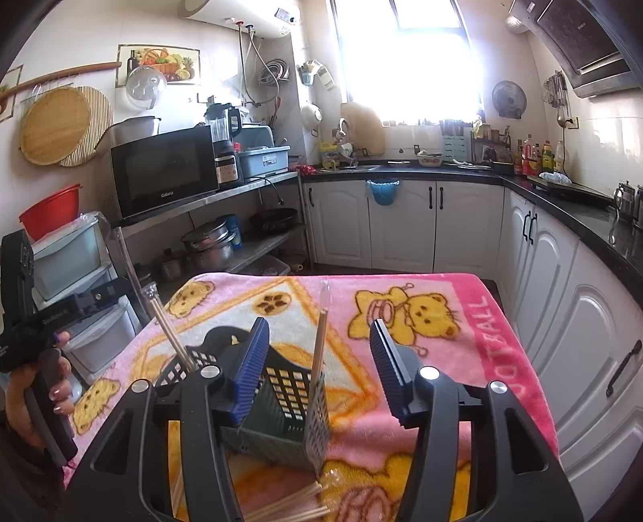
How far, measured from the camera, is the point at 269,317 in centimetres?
49.7

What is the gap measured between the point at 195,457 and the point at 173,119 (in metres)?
1.50

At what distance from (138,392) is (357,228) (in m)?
1.54

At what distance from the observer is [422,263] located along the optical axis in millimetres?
1450

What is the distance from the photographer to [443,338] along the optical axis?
14.64 inches

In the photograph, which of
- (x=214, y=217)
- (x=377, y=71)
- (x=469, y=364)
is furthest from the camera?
(x=377, y=71)

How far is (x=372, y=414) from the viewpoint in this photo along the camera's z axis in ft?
0.88

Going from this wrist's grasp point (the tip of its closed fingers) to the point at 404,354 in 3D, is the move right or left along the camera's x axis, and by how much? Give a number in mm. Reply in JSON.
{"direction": "right", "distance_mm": 33}

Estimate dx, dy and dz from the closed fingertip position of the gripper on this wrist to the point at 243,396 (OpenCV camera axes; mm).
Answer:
(-25, 6, -61)

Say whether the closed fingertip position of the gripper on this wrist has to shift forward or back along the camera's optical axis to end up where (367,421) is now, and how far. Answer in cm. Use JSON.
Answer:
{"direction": "forward", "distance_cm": 12.8}

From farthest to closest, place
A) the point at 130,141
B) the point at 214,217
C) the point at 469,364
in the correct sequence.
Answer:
the point at 214,217, the point at 130,141, the point at 469,364

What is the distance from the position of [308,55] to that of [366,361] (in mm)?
2267

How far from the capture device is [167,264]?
1005 mm

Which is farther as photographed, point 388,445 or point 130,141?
point 130,141

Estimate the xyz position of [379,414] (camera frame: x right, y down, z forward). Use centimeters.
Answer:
(7.6, 19.1, 26.4)

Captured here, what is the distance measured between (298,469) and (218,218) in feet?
4.10

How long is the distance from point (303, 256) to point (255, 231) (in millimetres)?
381

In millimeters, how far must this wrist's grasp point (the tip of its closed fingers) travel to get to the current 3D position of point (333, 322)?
340

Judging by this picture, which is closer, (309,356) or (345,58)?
(309,356)

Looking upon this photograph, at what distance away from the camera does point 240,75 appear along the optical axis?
133.6cm

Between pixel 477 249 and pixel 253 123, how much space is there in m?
1.58

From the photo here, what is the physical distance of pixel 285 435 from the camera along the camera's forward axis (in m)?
0.26

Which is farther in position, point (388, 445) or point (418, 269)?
point (418, 269)

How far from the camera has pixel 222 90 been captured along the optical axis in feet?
4.10

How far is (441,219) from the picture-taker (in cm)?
127.3

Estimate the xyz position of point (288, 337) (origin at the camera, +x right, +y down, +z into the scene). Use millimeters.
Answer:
(-55, 134, 434)

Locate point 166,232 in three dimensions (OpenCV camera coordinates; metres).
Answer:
(-0.799, -0.165, 1.110)
